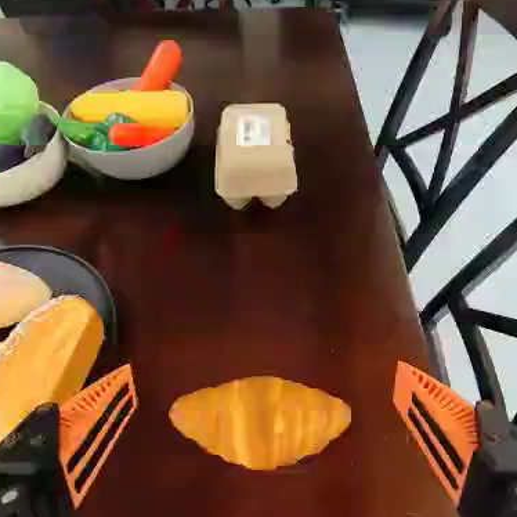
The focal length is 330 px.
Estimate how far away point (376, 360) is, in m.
0.32
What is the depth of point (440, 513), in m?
0.25
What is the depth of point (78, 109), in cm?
42.3
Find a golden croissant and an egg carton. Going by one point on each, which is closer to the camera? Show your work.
Golden croissant: pixel (260, 420), depth ≈ 24.5 cm
Egg carton: pixel (255, 155), depth ≈ 37.6 cm
Compare the depths: 24.5 < 37.6
Answer: golden croissant
